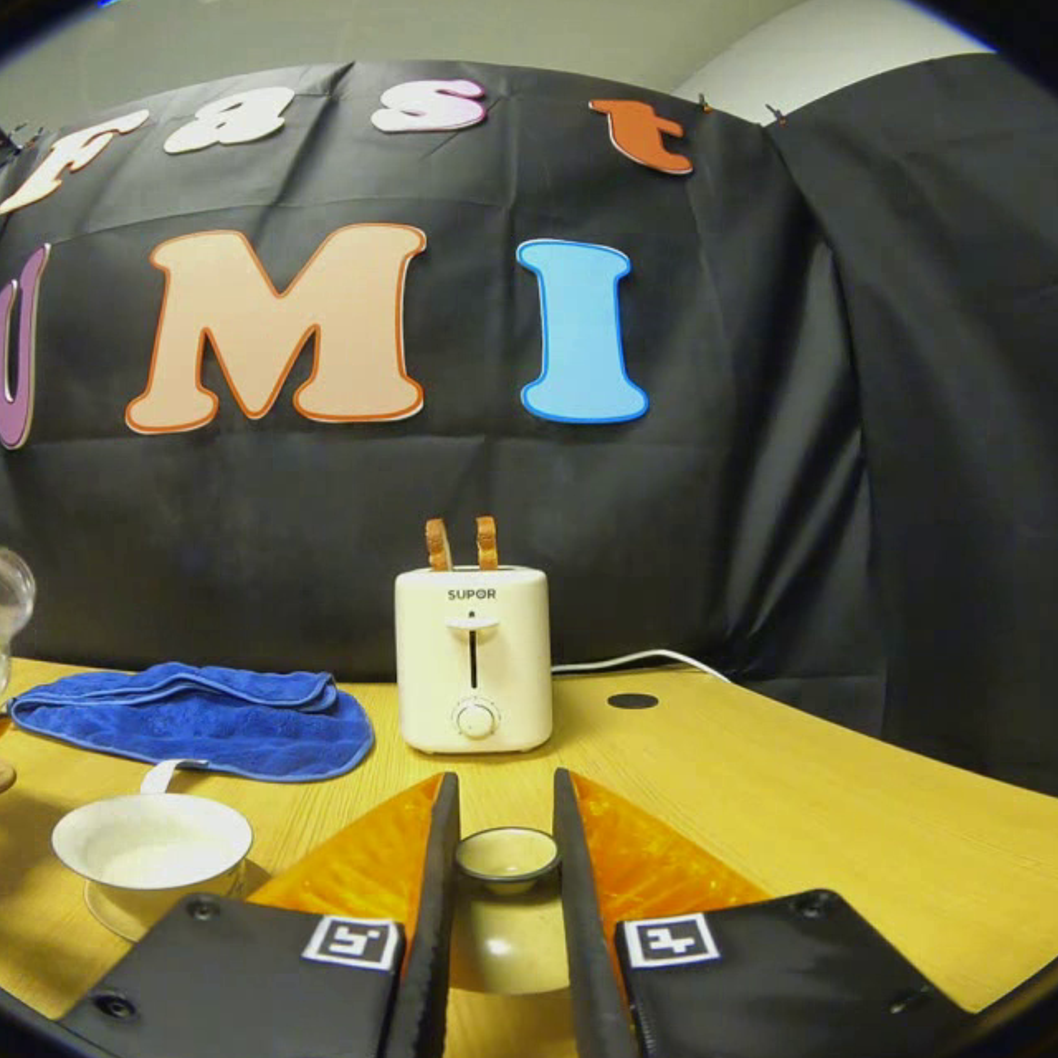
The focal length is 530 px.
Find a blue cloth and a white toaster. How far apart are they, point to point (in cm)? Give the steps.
Blue cloth: at (271, 724), depth ≈ 45.9 cm
White toaster: at (470, 614), depth ≈ 44.2 cm
Gap in the image plane ≈ 23.9 cm
Depth gap = 45.9 - 44.2 = 1.7 cm
Straight-line distance = √(gap in the image plane² + depth gap²) = √(23.9² + 1.7²) = 24.0 cm
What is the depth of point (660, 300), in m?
0.71
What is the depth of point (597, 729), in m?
0.51
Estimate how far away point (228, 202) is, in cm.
57.5
